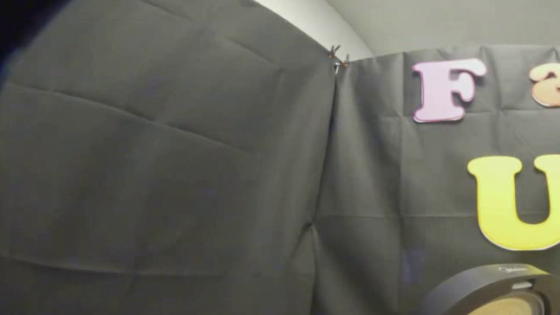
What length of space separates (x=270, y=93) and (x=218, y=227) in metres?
0.55

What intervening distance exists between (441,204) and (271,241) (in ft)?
1.79

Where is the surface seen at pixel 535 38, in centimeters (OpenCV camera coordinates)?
(227.4, -162.2, 168.1)

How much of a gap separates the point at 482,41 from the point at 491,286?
316.1 centimetres

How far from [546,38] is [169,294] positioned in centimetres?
346.1

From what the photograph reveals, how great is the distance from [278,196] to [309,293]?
0.40 m

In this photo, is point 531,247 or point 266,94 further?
point 266,94

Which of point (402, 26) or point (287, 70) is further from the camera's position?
point (402, 26)

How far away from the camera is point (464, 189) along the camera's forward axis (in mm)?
685

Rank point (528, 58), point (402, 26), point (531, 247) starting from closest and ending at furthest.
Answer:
1. point (531, 247)
2. point (528, 58)
3. point (402, 26)

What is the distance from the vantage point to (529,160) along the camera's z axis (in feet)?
1.91

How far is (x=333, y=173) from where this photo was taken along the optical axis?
1009 mm

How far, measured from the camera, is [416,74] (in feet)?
3.34

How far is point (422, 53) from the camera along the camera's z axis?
3.510 feet

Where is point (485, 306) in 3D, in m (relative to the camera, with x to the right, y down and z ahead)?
(0.203, 0.175, 0.185)

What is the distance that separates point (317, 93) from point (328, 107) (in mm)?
89

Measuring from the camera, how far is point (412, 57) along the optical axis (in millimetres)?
1089

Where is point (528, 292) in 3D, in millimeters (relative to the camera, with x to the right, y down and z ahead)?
(248, 154, 164)

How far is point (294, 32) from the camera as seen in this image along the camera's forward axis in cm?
118.2

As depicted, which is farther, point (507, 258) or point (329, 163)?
point (329, 163)

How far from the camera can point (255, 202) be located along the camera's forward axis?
33.26 inches

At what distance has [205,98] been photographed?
0.82 m

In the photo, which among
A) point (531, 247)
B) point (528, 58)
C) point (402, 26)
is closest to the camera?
point (531, 247)
